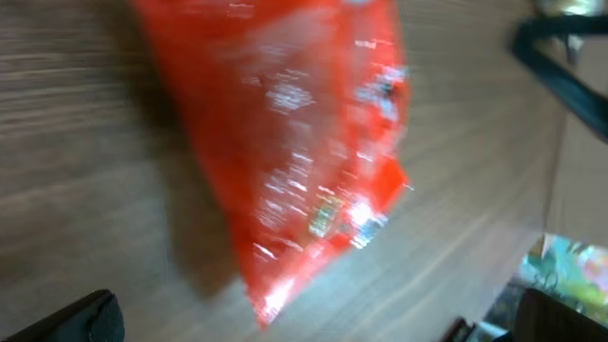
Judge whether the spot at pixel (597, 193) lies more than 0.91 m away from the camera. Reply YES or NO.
NO
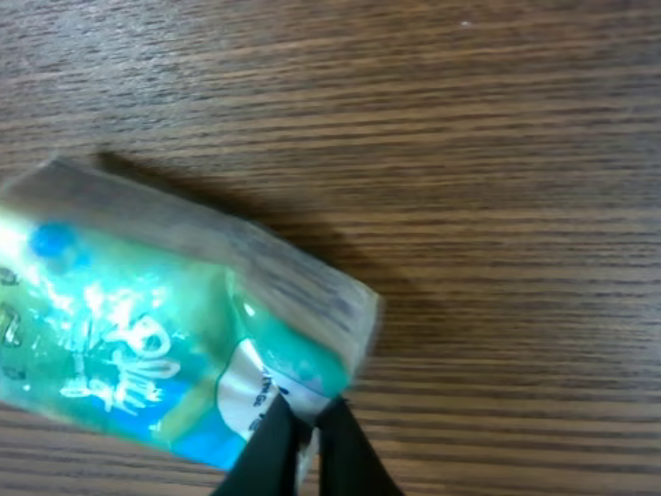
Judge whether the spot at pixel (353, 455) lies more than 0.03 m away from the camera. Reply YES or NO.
YES
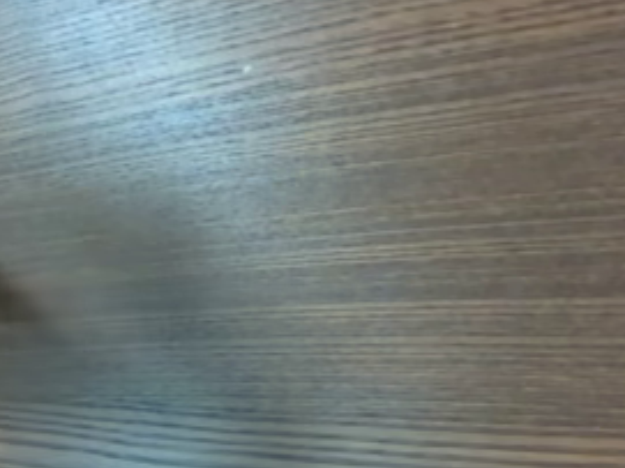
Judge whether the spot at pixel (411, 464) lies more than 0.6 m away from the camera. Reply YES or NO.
NO
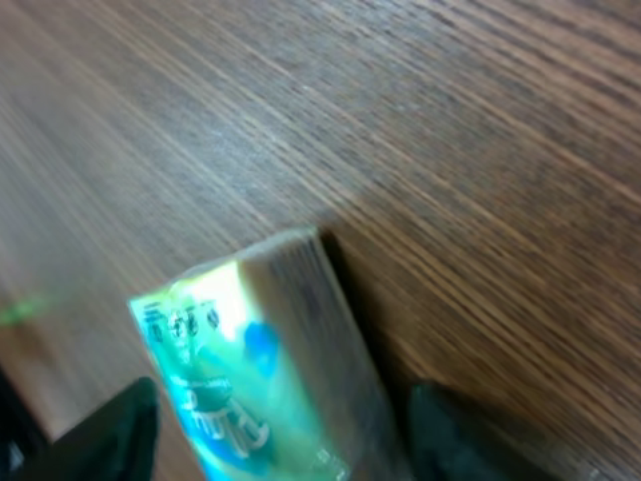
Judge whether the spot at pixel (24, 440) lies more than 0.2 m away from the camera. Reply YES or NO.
YES
